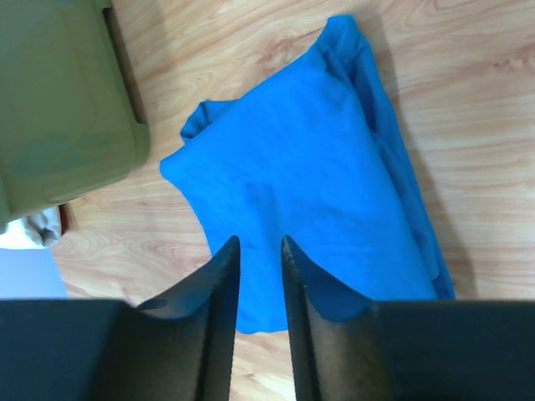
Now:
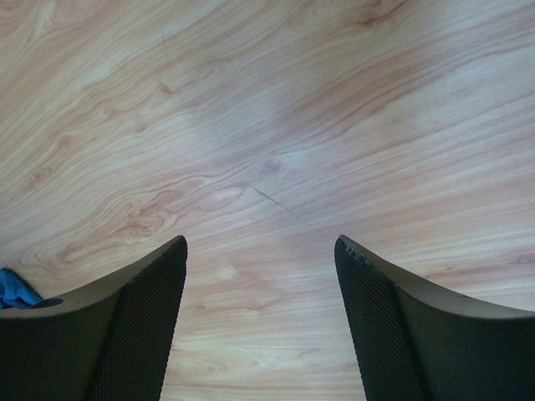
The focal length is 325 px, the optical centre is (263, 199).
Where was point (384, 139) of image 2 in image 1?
out of view
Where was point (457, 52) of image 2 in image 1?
out of view
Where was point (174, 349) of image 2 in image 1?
[252, 379]
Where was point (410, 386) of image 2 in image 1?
on the gripper
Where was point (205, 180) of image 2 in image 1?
hidden
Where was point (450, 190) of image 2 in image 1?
out of view
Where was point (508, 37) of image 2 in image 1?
out of view
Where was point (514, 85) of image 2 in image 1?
out of view
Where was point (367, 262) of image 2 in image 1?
on the gripper
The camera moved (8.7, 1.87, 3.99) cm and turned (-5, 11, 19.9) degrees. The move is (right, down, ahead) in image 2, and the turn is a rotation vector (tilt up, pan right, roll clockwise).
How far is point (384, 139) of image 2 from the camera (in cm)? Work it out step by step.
Match in image 1: out of view, so can't triangulate
Depth ≈ 17.8 cm
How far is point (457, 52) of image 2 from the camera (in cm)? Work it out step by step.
Match in image 1: out of view, so can't triangulate
Depth ≈ 14.6 cm
